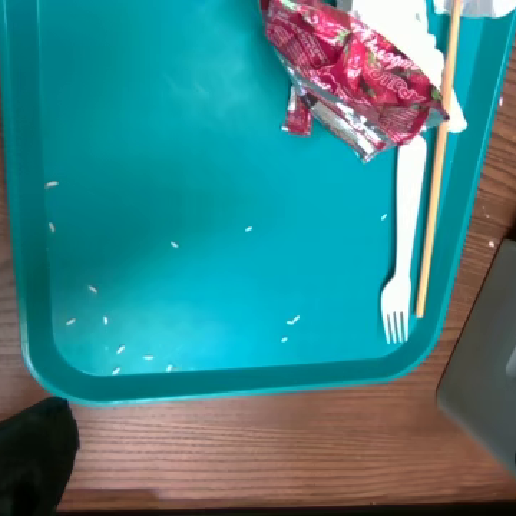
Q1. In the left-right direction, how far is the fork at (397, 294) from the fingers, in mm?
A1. 77 mm right

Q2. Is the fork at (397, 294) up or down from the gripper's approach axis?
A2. down

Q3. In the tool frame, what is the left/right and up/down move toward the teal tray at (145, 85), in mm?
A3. 86 mm left, 45 mm up

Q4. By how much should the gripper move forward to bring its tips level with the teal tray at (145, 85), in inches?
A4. 8.2 in

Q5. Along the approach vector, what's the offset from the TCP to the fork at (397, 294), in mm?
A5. 243 mm

